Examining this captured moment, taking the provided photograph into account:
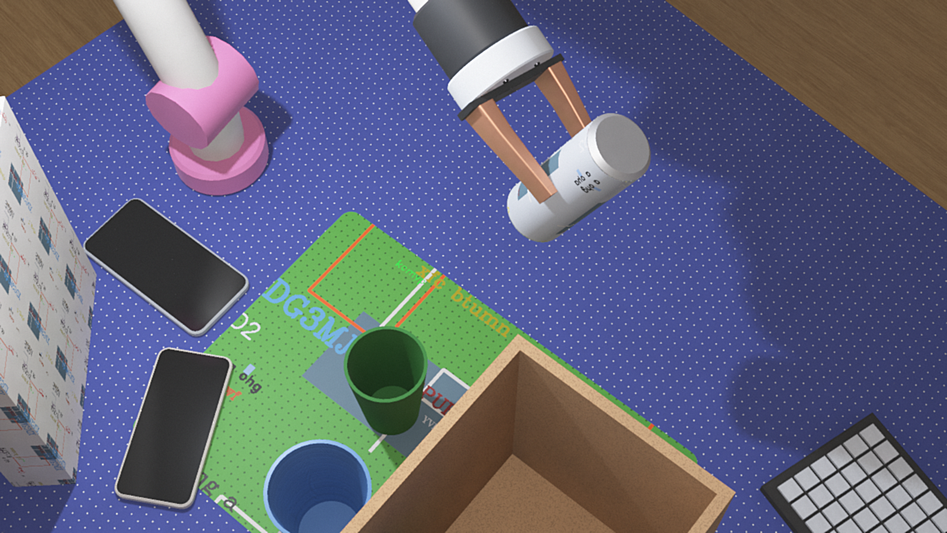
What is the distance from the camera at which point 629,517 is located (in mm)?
1100

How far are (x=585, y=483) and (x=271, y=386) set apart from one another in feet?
1.027

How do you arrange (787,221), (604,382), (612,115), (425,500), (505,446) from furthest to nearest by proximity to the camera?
(787,221) > (604,382) > (505,446) > (425,500) > (612,115)

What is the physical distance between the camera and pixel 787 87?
2561mm

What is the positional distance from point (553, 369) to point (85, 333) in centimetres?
48.8

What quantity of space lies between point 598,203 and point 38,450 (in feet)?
1.703

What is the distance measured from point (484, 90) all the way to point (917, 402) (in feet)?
1.777

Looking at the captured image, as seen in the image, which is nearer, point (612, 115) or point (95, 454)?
point (612, 115)

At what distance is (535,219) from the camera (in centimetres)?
100.8

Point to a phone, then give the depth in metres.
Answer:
(174,428), 1.193 metres

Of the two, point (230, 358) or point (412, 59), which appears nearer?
point (230, 358)

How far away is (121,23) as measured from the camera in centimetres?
143.6

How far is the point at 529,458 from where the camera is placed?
1165 millimetres

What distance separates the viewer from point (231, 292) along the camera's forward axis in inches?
49.72

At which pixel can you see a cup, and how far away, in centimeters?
[387,376], 120.5 centimeters

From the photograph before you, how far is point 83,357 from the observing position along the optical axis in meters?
1.222

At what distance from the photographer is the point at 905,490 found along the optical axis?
1160mm

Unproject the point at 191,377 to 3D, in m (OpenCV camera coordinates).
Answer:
(-0.263, 0.103, 1.219)

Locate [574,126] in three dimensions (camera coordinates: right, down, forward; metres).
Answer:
(0.078, -0.107, 1.009)
